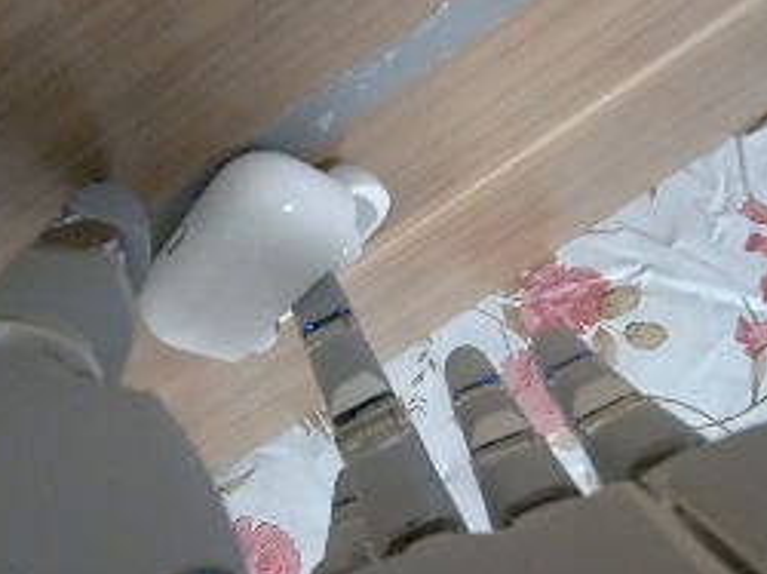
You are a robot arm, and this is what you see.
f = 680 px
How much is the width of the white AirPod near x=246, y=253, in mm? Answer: I'd say 33mm.
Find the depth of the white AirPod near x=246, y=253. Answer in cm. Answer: 16.0cm, roughly.
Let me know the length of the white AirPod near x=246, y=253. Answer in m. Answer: 0.058m, roughly.
